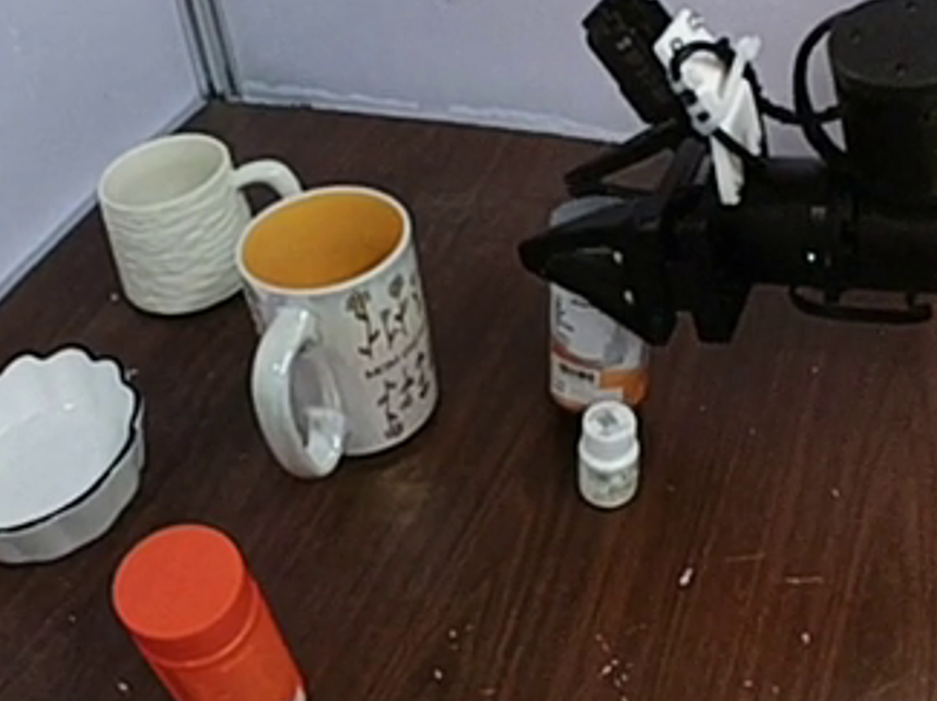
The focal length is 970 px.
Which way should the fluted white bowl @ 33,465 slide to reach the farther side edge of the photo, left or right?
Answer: right
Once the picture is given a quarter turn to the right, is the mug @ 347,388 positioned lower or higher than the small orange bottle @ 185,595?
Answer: lower
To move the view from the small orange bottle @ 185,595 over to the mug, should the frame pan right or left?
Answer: right
